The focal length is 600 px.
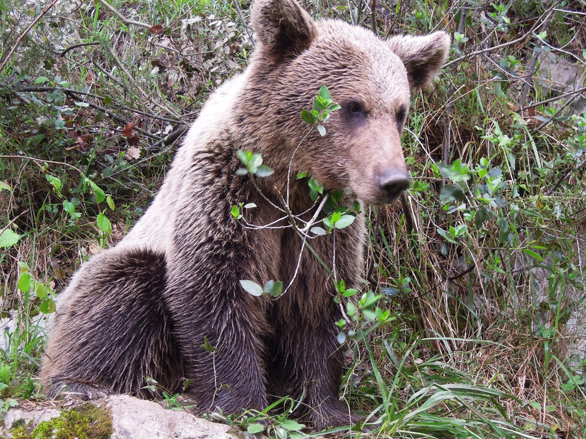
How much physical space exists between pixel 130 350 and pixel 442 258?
271 cm

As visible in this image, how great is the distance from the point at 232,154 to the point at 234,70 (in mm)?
2420

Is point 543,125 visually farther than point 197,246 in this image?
Yes

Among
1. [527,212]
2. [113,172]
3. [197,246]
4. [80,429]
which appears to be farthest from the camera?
[113,172]

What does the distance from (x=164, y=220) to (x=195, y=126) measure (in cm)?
70

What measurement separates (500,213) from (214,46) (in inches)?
129

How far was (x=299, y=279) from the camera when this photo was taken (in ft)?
12.6

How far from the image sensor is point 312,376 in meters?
3.86

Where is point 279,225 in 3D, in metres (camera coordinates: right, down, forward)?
(-0.08, 0.04, 3.76)

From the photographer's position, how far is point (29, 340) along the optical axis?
14.0 feet

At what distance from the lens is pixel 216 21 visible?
611 cm

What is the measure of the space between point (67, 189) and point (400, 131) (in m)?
3.24

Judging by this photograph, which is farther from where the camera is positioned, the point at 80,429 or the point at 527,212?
the point at 527,212

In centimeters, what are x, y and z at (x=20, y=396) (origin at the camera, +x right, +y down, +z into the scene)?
(-136, 88, 292)

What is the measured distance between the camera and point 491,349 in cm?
461

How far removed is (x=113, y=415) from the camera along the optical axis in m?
2.88

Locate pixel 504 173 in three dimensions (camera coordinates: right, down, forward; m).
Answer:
(1.84, -0.40, 5.27)

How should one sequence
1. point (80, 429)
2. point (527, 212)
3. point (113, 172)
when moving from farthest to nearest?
point (113, 172) → point (527, 212) → point (80, 429)

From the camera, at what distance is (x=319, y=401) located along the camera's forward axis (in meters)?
3.82

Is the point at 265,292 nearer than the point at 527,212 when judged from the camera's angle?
Yes

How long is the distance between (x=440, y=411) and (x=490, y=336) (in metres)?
1.23

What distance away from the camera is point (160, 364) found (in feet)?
12.9

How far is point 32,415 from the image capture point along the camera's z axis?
9.21 feet
